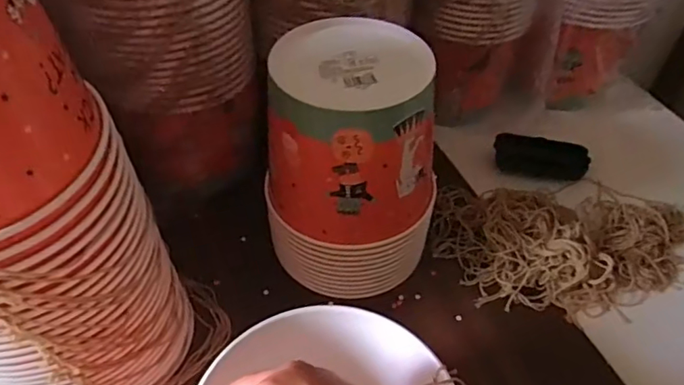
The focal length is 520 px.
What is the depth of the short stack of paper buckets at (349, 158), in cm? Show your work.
Edges: (349, 17), (349, 298)
Actual span ≈ 25.8 cm
Span in pixels = 298 - 17 = 281 px
Distance from the camera = focal length · actual span / span in pixels = 520 · 25.8 / 281 = 47.7 cm
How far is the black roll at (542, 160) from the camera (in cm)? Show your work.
Edges: (493, 147), (591, 160)
Actual span ≈ 11.9 cm
Span in pixels = √((591 - 493)² + (160 - 147)²) = 99 px
Distance from the camera = focal length · actual span / span in pixels = 520 · 11.9 / 99 = 62.5 cm
